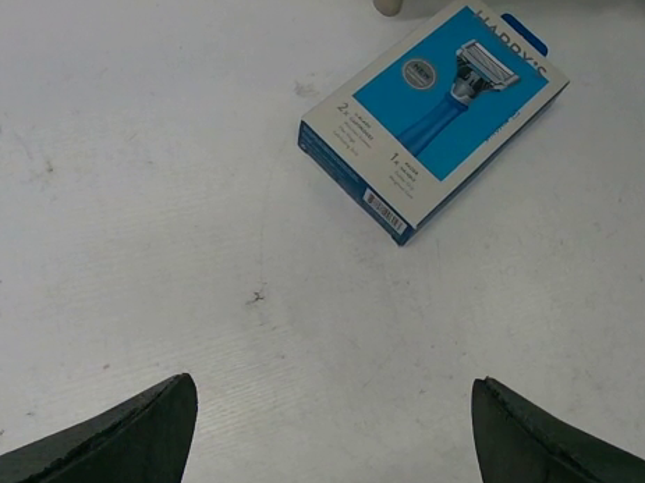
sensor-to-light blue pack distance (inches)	15.5
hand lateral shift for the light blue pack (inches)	right by 1.9
